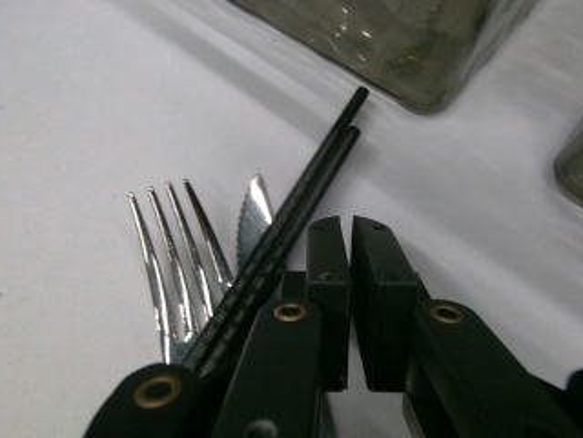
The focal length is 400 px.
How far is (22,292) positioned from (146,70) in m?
0.088

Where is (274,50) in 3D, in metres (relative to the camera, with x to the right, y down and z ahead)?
(-0.006, -0.063, 0.149)

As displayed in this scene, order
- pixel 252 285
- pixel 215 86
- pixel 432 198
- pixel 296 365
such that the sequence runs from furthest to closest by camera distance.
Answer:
pixel 215 86 > pixel 432 198 > pixel 252 285 > pixel 296 365

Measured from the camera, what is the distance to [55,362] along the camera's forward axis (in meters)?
0.111

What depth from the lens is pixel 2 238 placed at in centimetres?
12.8

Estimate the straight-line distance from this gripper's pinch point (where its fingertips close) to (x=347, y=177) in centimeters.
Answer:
2.4

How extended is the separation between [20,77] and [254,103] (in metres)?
0.093

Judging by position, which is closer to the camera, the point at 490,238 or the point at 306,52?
the point at 490,238

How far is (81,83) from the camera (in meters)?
0.151

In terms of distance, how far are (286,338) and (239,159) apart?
3.25 inches

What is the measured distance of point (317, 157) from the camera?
0.124m

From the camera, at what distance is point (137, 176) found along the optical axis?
13.3cm

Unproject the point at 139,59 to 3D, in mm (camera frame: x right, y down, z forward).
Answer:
(-58, -61, 154)

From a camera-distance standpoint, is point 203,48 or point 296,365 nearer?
point 296,365

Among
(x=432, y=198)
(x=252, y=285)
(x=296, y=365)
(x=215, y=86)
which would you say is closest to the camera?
(x=296, y=365)

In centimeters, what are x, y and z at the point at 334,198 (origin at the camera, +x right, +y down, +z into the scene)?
(1.3, -0.6, 12.0)

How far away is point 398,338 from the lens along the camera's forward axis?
6.9 cm

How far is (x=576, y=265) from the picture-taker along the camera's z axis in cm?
10.8

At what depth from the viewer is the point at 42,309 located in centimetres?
11.8

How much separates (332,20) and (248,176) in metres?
0.057

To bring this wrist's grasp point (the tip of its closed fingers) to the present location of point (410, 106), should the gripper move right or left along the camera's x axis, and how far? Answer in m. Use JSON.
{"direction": "right", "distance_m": 0.027}

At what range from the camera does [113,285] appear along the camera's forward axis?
11.8 cm

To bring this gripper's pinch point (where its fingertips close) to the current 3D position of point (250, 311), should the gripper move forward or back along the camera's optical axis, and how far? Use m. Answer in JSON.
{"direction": "back", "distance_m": 0.021}

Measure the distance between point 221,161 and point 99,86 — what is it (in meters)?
0.060

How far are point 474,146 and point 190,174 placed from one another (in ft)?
0.305

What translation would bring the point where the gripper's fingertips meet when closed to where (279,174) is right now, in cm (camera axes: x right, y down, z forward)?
(-1.7, -2.1, 1.6)

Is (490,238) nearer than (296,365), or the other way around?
(296,365)
